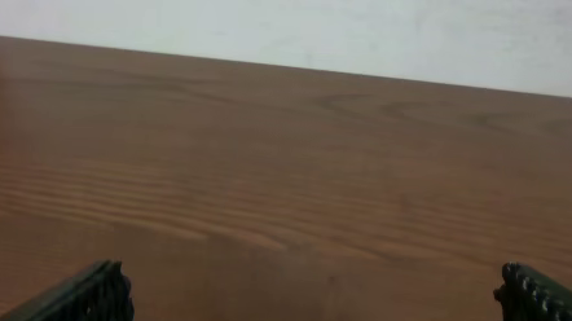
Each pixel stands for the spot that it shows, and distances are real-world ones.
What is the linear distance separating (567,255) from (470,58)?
0.326 metres

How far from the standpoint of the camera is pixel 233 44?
60.1 centimetres

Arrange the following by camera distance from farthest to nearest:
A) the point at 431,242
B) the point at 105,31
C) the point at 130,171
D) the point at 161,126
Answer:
the point at 105,31, the point at 161,126, the point at 130,171, the point at 431,242

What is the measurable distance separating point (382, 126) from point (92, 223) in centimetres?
30.6

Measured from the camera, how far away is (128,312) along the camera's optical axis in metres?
0.101

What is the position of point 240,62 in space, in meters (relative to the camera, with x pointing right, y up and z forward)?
(-0.065, 0.142, 0.612)

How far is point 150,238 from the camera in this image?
1.074ft

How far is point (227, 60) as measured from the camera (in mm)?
614

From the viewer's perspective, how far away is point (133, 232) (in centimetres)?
33.2

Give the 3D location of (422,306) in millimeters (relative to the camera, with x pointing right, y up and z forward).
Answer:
(93, -99, 283)

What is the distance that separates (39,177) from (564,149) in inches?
21.11

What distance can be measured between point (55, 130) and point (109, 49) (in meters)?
0.225

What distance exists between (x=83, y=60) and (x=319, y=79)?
323 millimetres

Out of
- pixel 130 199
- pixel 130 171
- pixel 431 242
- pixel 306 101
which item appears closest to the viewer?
pixel 431 242

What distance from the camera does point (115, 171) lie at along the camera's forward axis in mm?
393

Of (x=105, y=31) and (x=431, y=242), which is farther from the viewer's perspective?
(x=105, y=31)

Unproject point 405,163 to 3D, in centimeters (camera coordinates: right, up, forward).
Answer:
(12.2, -0.3, 41.8)

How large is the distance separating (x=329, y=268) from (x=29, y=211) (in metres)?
0.237

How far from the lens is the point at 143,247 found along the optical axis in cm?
32.0

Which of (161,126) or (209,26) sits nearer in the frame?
(161,126)

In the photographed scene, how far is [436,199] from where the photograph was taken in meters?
0.374

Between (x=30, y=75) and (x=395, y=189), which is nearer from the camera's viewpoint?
(x=395, y=189)

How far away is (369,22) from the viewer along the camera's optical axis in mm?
554
